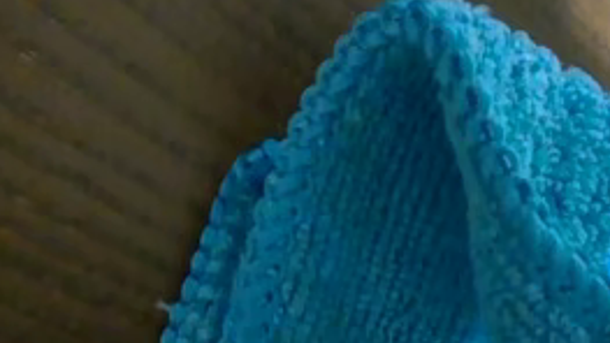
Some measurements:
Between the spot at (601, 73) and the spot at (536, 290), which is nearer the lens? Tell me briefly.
The nearer one is the spot at (536, 290).

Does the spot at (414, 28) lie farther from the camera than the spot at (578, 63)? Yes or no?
No.

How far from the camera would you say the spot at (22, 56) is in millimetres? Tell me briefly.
The spot at (22, 56) sits about 74 millimeters away.

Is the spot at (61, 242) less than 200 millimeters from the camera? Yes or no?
Yes.

